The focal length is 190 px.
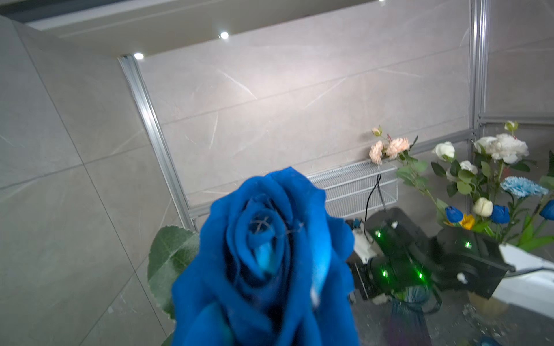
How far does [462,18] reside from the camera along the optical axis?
68.6 centimetres

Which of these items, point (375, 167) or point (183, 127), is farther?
point (375, 167)

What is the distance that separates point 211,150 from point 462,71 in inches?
38.83

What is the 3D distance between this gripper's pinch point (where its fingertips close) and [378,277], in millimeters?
368

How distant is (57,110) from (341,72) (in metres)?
0.754

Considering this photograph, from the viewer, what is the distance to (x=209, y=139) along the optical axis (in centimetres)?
69.6

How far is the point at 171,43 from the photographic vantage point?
573 mm

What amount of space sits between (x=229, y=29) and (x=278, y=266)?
66.8cm

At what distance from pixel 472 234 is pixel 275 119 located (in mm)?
567

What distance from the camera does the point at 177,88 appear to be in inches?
25.38

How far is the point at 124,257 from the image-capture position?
17.59 inches

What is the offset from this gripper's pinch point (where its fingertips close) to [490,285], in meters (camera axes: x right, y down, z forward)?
(0.301, 0.109, 0.178)

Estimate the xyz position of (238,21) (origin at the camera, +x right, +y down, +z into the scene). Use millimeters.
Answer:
(-108, -376, 541)

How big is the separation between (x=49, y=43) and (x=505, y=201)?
1135mm

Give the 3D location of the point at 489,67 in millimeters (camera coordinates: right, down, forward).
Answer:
(787, -341, 714)

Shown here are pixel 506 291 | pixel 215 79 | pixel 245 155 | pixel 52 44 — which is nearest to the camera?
pixel 506 291

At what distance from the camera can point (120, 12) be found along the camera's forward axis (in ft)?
1.266

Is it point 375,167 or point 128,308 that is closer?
point 128,308

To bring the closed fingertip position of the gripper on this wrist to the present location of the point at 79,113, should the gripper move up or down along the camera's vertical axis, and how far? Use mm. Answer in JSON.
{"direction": "up", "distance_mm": 155}

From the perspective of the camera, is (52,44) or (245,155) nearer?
(52,44)

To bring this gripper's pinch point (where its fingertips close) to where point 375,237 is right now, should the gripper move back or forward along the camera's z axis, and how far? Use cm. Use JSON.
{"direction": "forward", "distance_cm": 25.8}

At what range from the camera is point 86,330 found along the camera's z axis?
333mm

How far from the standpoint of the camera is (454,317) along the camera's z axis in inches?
23.06

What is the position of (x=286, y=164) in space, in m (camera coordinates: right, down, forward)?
(0.039, -0.003, 0.750)

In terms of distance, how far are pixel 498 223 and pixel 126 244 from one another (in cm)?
92.4

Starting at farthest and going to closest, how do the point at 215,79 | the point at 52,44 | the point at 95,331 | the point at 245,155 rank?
the point at 245,155 > the point at 215,79 > the point at 52,44 > the point at 95,331

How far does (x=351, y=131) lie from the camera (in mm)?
744
